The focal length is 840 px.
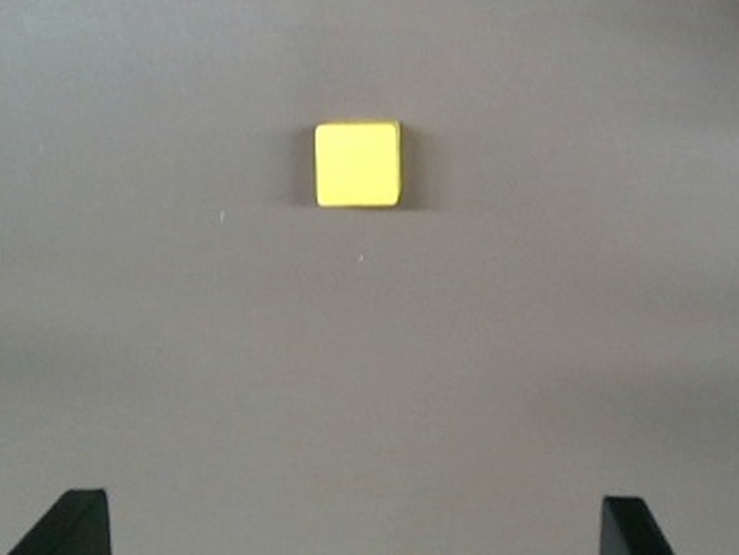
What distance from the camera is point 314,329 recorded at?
0.587 meters

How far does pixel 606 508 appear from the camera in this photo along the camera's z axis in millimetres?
151

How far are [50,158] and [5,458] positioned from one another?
0.223 m

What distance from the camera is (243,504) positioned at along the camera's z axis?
622 mm

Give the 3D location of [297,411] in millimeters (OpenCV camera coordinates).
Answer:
(-50, 93, 602)

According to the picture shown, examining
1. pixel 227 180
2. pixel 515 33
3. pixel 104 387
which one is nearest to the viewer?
pixel 515 33

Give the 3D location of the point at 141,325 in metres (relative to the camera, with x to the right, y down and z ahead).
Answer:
(-0.158, 0.032, 0.596)

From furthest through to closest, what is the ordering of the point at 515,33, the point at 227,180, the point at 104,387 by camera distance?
the point at 104,387 → the point at 227,180 → the point at 515,33

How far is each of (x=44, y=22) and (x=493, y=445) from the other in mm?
419

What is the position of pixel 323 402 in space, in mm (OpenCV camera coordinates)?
(-32, 87, 599)

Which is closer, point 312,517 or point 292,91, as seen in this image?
point 292,91

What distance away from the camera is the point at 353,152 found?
50.5cm

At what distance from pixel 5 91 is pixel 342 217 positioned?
0.241 m

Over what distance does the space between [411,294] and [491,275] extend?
5.6 cm

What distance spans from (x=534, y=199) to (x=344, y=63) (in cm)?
15.5

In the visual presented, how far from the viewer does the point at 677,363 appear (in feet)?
1.875

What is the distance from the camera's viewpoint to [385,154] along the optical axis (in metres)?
0.504

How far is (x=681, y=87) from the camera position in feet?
1.732

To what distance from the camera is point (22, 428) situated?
0.622m

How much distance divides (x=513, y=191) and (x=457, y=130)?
0.181 feet

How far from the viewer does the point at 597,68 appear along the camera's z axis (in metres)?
0.530

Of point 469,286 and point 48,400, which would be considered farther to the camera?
point 48,400

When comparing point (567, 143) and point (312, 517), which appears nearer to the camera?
point (567, 143)
